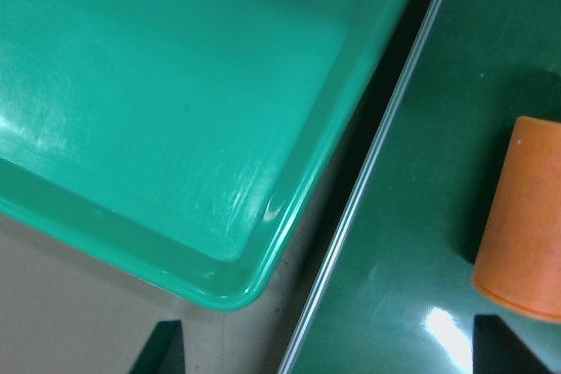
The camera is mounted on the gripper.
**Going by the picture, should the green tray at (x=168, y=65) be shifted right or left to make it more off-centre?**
left

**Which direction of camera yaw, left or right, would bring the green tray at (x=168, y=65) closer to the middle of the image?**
left

